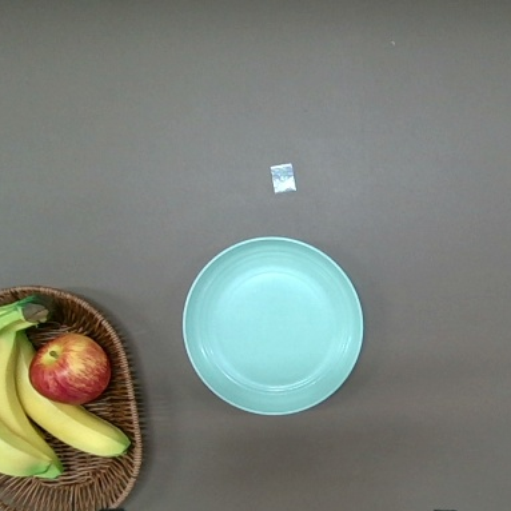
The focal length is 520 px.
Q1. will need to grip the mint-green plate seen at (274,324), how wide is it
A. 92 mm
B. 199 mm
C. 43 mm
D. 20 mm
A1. B

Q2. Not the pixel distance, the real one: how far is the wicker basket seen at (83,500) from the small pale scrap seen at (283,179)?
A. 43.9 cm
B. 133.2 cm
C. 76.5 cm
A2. A

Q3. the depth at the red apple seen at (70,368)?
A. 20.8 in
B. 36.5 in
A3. A

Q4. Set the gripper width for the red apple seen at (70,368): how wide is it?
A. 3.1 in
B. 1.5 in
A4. A

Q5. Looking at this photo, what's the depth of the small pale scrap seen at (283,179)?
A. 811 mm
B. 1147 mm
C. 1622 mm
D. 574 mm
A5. D

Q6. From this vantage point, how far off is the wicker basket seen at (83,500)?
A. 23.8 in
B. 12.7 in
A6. A

